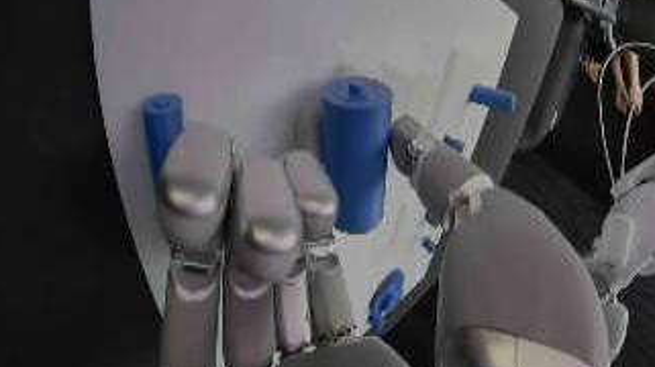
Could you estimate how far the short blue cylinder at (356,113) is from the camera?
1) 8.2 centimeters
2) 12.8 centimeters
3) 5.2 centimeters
2)
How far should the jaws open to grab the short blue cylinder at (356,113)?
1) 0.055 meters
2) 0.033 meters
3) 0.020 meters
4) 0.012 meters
2)
